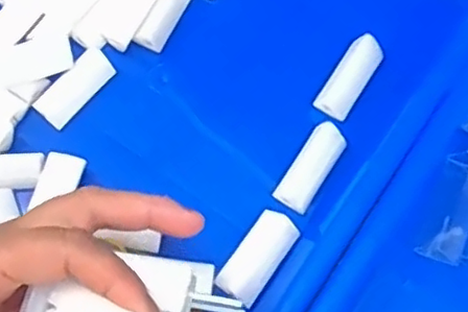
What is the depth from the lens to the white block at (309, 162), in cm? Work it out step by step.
Opposite edges: (335, 126), (284, 206)
Physical size parallel to the image plane ≈ 4.8 cm
Size in pixels = √((335 − 284)² + (206 − 126)²) = 95 px
Focal length ≈ 640 px
Depth = focal length × physical size / size in pixels = 640 × 4.8 / 95 = 32.3 cm
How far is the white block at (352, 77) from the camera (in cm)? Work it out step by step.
Opposite edges: (374, 37), (325, 114)
Physical size parallel to the image plane ≈ 4.9 cm
Size in pixels = √((374 − 325)² + (114 − 37)²) = 91 px
Depth = focal length × physical size / size in pixels = 640 × 4.9 / 91 = 34.5 cm
